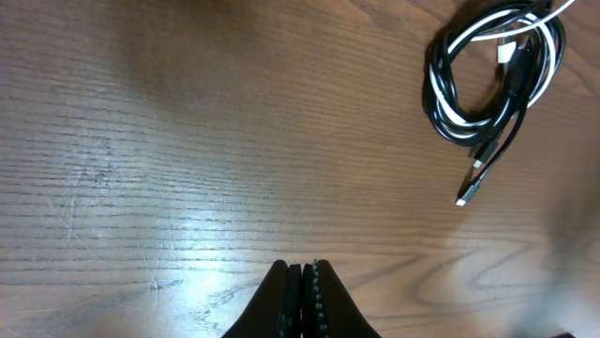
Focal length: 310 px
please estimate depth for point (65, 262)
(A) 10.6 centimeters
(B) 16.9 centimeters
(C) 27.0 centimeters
B
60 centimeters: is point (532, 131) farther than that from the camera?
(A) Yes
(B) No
B
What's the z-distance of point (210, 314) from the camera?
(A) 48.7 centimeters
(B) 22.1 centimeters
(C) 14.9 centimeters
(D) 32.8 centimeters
B
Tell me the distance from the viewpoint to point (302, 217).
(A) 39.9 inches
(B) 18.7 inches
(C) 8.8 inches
C
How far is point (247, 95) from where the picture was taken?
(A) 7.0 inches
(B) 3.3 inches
A
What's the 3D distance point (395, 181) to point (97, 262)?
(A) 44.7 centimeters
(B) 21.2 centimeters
B
